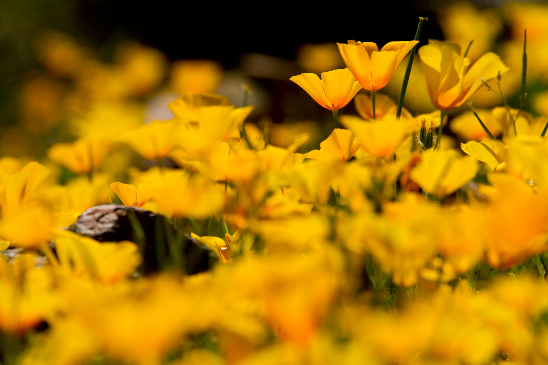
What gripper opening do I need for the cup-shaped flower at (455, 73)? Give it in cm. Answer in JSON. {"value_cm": 4.5}
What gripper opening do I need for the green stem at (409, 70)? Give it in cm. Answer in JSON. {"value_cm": 0.3}
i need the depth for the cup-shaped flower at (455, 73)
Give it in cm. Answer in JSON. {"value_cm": 42.8}
